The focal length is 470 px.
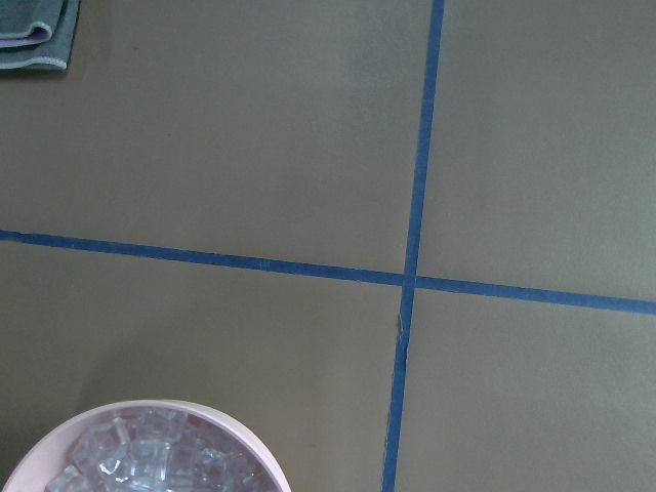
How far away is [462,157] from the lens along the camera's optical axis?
397 millimetres

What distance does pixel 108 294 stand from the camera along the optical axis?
40.5 centimetres

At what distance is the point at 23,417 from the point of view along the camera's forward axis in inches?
15.72

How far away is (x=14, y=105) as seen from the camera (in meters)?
0.429

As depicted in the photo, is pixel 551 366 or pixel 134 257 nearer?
pixel 551 366

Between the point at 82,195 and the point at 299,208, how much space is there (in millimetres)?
193

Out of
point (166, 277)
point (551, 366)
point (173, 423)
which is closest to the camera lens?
point (173, 423)

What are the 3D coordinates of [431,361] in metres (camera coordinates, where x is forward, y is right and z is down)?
(0.382, 0.082, 0.094)

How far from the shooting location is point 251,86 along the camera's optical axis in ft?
1.364

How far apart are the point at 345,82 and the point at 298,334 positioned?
21.9cm

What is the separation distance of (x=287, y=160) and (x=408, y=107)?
113 millimetres

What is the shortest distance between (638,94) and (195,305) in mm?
410

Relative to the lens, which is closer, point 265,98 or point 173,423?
point 173,423

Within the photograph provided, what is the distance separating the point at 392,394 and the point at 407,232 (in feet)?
0.434

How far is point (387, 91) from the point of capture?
0.407 metres

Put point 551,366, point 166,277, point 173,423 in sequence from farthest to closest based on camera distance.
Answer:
point 166,277 > point 551,366 > point 173,423

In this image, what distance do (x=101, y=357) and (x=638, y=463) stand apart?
0.439 meters

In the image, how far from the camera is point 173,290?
0.402m

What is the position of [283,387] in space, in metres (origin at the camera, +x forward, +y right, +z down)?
(0.388, -0.037, 0.117)

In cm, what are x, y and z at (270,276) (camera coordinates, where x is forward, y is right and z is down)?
(39.8, -5.0, 2.7)

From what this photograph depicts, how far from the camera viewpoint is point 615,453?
0.367 metres

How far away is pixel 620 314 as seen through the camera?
0.377 meters

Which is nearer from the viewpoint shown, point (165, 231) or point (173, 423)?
point (173, 423)
